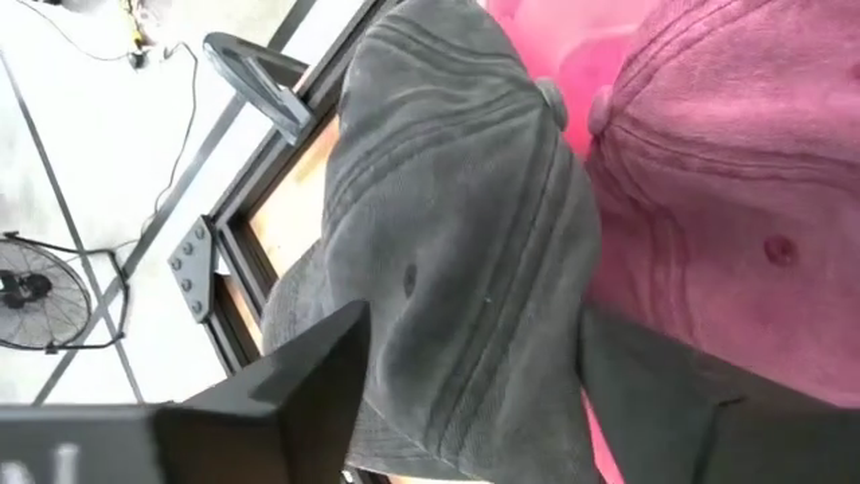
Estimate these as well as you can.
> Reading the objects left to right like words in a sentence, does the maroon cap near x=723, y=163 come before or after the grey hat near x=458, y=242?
after
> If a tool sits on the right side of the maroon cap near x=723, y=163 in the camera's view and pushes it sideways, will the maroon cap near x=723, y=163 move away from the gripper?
no
